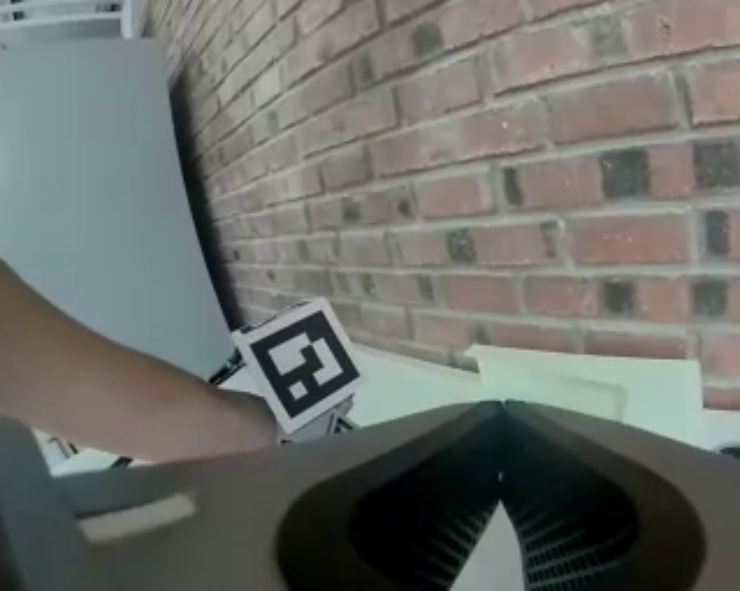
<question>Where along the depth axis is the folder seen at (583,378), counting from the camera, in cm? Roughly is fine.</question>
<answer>The depth is 29cm.</answer>
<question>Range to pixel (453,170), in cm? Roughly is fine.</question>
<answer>36cm from the camera.</answer>
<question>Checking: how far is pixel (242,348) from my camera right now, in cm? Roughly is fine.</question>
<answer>23cm, roughly.</answer>
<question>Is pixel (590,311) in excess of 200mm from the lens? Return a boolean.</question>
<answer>True</answer>
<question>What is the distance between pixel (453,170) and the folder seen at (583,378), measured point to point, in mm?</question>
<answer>Estimated: 257mm.</answer>
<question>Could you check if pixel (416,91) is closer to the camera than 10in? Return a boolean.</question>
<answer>False</answer>
